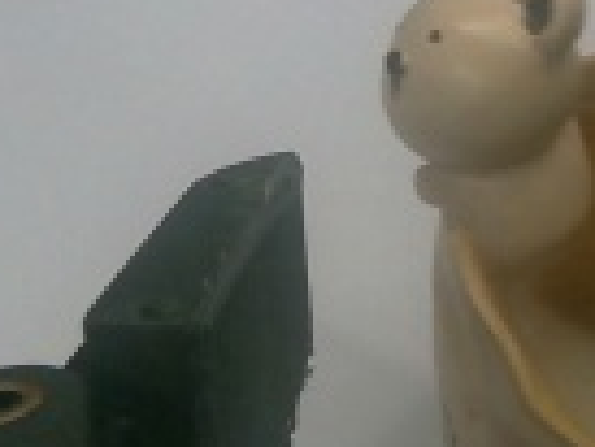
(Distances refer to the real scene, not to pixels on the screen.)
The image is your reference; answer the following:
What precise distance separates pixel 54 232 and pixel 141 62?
0.064 metres

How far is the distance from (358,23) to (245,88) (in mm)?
41

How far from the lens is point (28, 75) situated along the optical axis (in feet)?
0.967

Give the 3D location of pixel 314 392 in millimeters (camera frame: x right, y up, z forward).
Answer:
(4, -36, 205)

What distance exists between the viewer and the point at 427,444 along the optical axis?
0.191m

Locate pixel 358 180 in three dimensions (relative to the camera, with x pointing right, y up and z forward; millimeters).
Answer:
(16, 11, 243)

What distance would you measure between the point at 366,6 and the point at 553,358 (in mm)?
142

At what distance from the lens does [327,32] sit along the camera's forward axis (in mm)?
285

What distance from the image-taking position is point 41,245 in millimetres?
249

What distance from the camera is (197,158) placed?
0.259 meters

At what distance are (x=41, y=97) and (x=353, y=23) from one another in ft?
0.300

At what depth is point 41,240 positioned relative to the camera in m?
0.250

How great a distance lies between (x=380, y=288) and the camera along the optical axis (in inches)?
8.66

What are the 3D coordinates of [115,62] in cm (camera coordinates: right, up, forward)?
(-5.1, 4.7, 29.2)

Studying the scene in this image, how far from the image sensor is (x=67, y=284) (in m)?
0.239

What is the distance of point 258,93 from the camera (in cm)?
27.3
